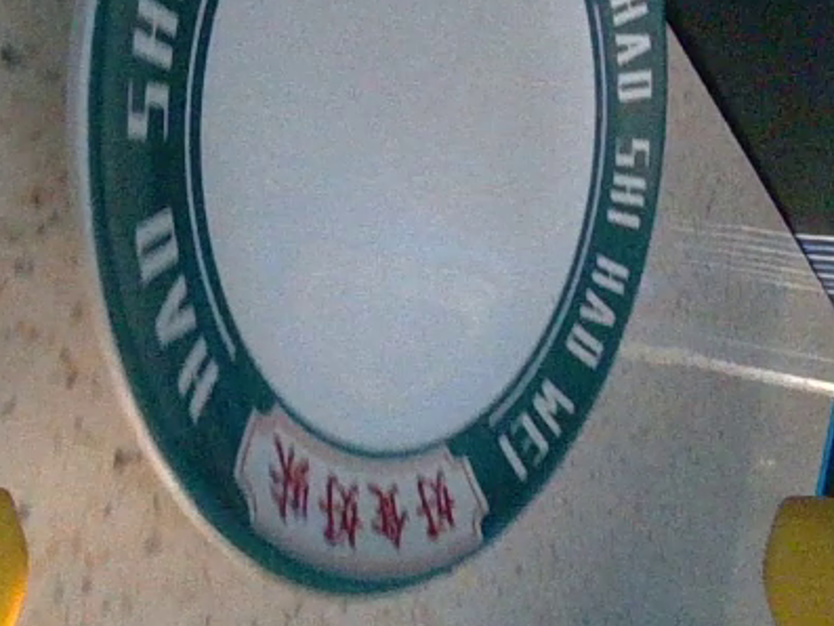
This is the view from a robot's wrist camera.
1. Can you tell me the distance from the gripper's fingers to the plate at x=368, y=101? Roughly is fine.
3 in
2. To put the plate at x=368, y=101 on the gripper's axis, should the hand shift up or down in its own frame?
up
